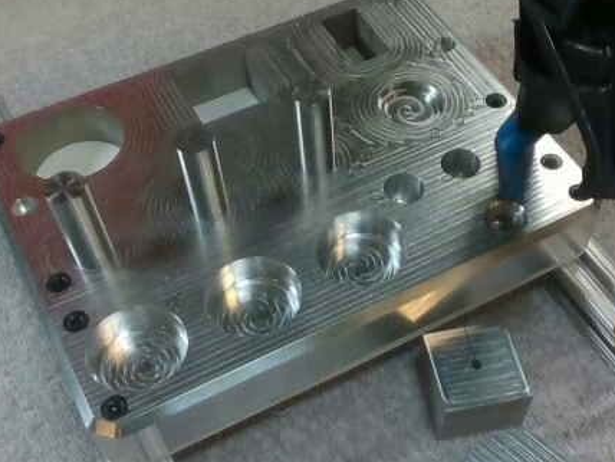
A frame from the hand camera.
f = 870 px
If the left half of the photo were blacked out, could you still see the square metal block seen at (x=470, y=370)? Yes.
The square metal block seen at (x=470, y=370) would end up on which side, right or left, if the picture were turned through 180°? Left.
